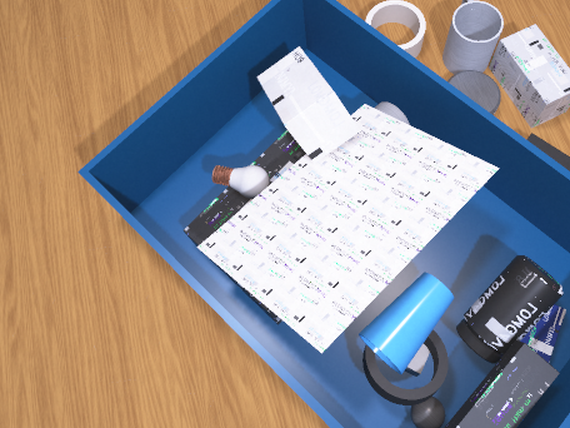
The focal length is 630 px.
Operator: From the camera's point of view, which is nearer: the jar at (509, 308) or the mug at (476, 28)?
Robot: jar
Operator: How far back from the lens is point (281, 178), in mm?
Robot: 795
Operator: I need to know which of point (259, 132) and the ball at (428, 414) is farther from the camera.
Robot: point (259, 132)
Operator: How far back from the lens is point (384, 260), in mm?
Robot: 682
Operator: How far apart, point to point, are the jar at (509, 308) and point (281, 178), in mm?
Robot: 312
